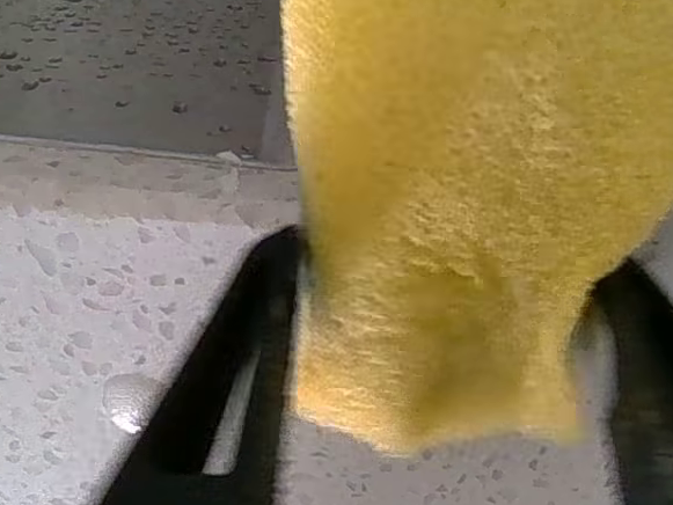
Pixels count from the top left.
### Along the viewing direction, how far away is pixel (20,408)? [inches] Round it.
6 in

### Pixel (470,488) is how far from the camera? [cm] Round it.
16 cm

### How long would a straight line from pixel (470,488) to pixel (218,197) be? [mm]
84 mm

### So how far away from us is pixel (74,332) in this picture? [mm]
141 mm

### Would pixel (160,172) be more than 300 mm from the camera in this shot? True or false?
false

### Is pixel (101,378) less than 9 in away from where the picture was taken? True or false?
true

